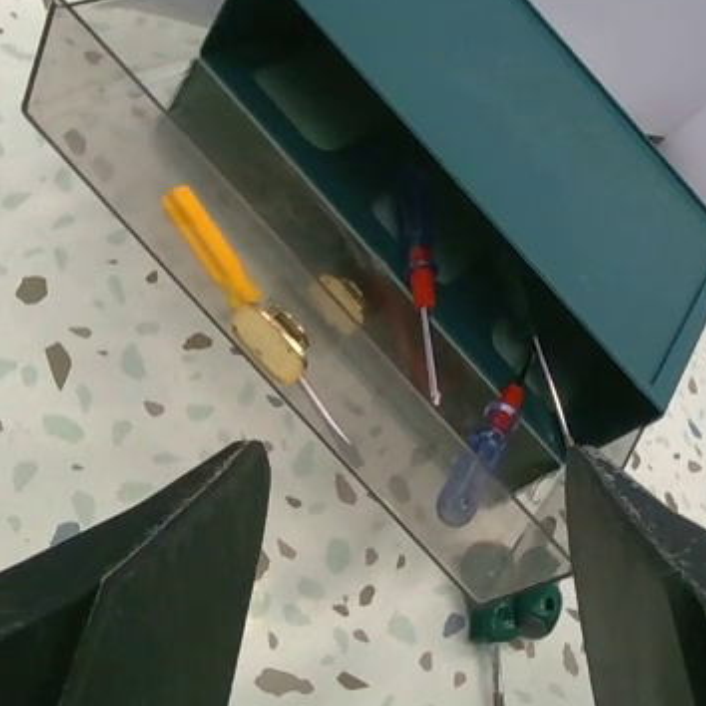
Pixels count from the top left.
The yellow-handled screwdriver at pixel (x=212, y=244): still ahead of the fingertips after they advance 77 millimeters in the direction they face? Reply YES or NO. YES.
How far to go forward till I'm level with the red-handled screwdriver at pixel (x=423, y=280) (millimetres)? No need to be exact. I'd say 236 millimeters.
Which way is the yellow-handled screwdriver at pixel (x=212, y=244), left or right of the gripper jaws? Left, as far as I can tell.
